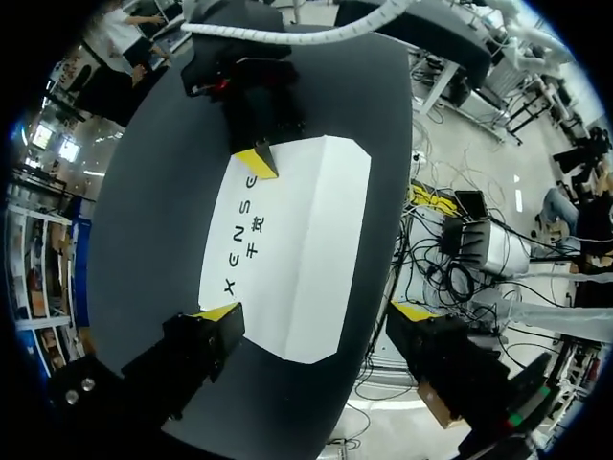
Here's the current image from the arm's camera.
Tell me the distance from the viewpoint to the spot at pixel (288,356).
around 0.143 meters

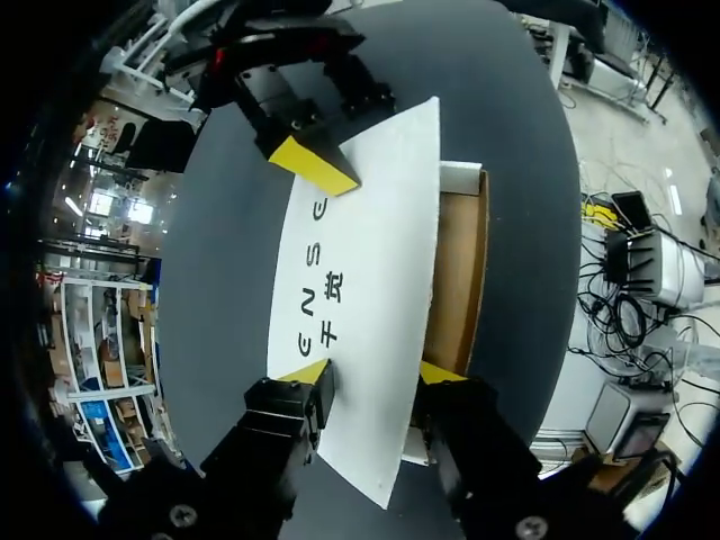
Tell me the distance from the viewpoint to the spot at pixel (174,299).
around 0.353 meters

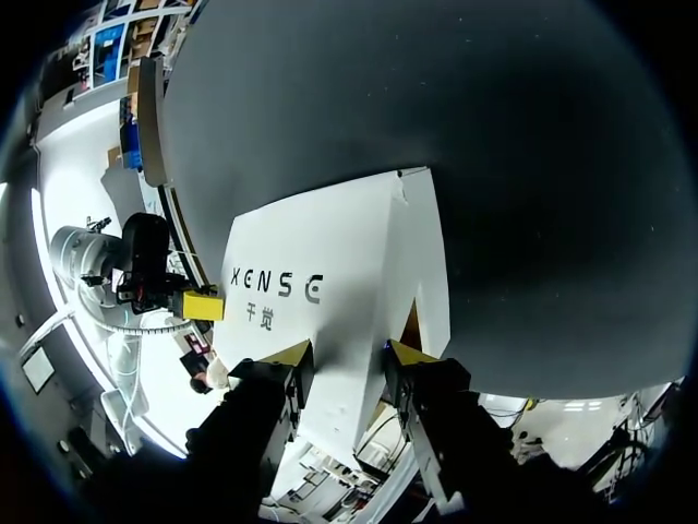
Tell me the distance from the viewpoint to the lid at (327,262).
around 0.125 meters

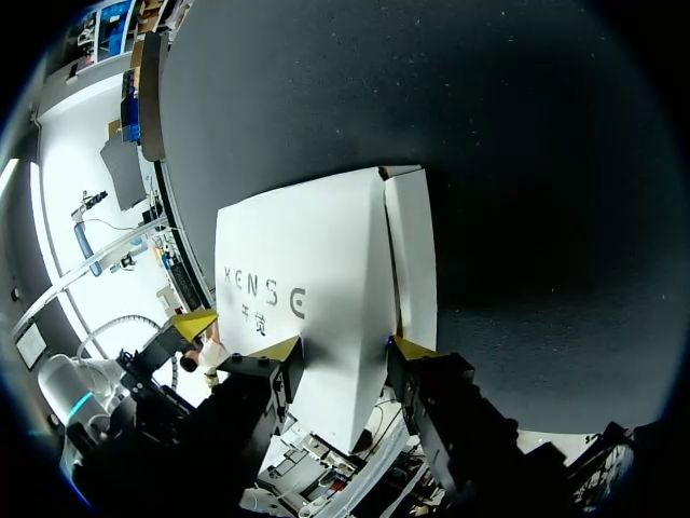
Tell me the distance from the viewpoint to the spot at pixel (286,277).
around 0.126 meters

